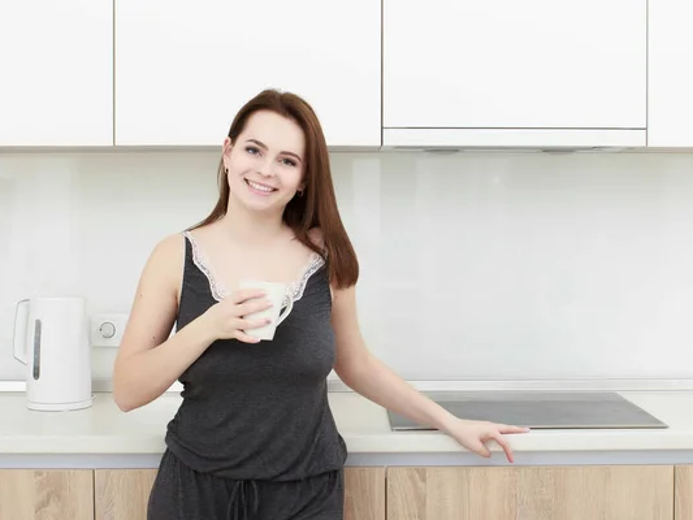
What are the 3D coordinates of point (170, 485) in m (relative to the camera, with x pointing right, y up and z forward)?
(-0.31, -0.40, 1.61)

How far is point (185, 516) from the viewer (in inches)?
62.3

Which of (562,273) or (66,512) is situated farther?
(562,273)

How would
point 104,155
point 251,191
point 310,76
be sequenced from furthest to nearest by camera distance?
point 104,155 > point 310,76 > point 251,191

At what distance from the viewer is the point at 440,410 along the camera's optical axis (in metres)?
1.75

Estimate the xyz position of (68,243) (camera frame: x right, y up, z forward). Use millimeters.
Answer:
(-703, 41, 2320)

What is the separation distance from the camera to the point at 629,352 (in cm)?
234

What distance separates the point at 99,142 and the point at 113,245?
1.50ft

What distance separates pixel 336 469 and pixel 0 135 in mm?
987

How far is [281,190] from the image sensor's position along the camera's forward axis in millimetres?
1571

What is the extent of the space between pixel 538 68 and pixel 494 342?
74cm

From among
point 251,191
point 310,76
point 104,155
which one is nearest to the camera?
point 251,191

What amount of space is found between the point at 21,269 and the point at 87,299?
208 millimetres

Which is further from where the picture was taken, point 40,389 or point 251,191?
point 40,389

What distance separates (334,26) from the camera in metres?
1.91

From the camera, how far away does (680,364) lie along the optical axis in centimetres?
234

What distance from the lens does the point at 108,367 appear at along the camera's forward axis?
2318 mm

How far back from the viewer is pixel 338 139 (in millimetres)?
1924

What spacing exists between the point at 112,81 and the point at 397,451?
0.96m

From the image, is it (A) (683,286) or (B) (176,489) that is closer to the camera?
(B) (176,489)

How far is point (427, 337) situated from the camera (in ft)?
7.67

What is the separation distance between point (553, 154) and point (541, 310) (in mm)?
398

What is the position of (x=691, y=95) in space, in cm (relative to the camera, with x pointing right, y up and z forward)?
(73, 35, 193)
